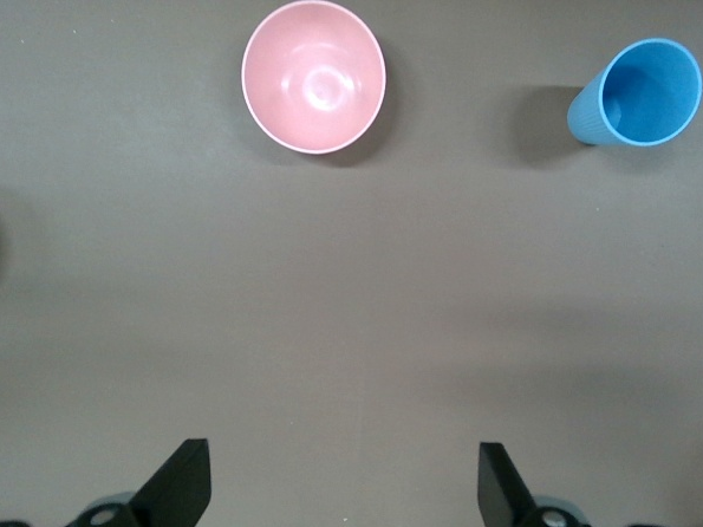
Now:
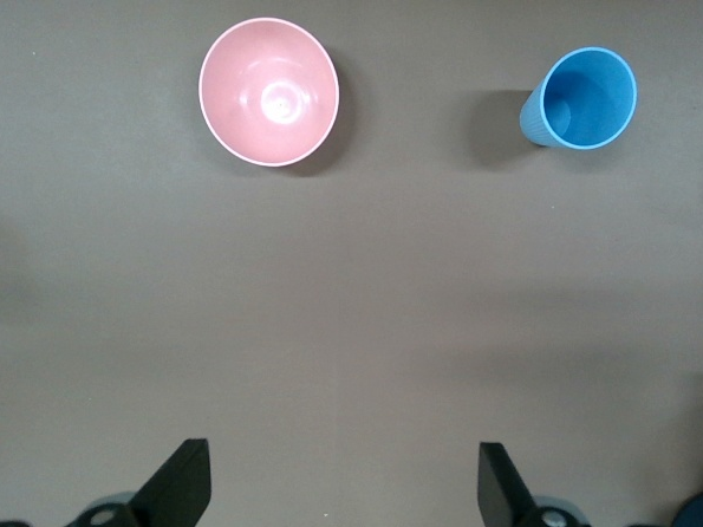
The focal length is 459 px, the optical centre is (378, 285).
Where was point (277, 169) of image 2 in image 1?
[315, 157]
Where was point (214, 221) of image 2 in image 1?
[247, 209]
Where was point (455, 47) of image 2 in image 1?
[504, 40]
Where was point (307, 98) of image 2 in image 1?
[351, 86]
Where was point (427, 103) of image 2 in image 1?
[472, 96]
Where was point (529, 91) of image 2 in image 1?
[580, 87]
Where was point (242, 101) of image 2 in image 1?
[284, 85]
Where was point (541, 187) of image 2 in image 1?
[586, 187]
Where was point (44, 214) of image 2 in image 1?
[74, 195]
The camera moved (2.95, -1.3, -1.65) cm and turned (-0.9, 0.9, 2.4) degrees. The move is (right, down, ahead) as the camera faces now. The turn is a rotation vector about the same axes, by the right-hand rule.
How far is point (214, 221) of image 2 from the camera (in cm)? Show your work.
Same point in image 1: (247, 209)
Lens distortion: small
Corrected for the turn = (247, 209) rotated by (0.9, -0.9, -2.4) degrees = (236, 207)
Disparity in x = 236 - 214 = 22 px
Pixels from centre = 236 - 378 = -142 px
Depth = (focal length * move right - pixels from centre * move ahead) / disparity = (459 * 2.95 - (-142) * (-1.65)) / 22 = (1354.05 - 234.3) / 22 = 1119.75 / 22 = 50.9 cm
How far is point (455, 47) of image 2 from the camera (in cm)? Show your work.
Same point in image 1: (504, 40)
Lens distortion: small
Corrected for the turn = (504, 40) rotated by (0.9, -0.9, -2.4) degrees = (487, 27)
Disparity in x = 487 - 455 = 32 px
Pixels from centre = 487 - 378 = 109 px
Depth = (focal length * move right - pixels from centre * move ahead) / disparity = (459 * 2.95 - 109 * (-1.65)) / 32 = (1354.05 - (-179.85)) / 32 = 1533.9 / 32 = 47.9 cm
